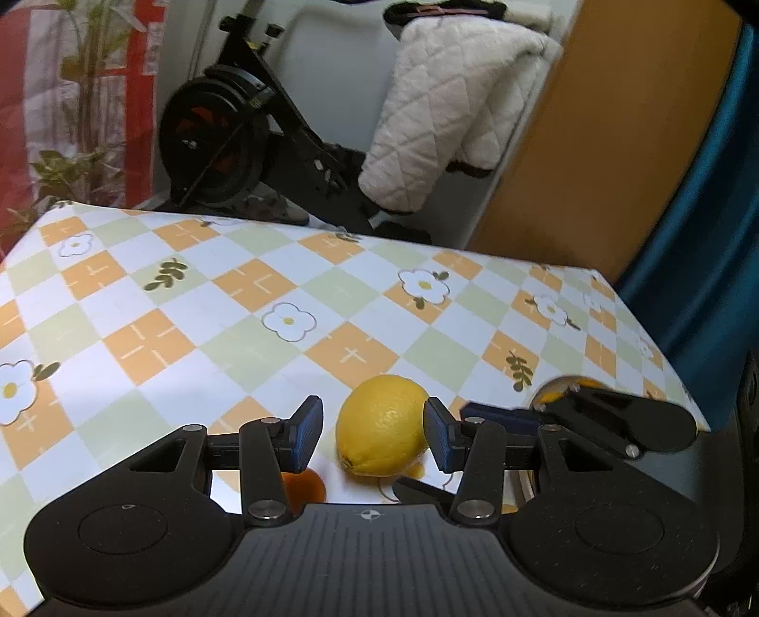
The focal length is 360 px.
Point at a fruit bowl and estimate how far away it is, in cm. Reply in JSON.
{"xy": [552, 385], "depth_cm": 27.0}
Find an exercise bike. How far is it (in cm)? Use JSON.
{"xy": [222, 142], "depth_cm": 92.2}
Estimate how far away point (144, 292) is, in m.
0.25
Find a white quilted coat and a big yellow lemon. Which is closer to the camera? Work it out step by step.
White quilted coat: pixel (440, 118), depth ≈ 60.9 cm
Big yellow lemon: pixel (382, 425), depth ≈ 17.9 cm
Comparison: 17.9 < 60.9
Answer: big yellow lemon
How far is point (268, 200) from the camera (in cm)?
120.4
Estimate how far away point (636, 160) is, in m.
0.44
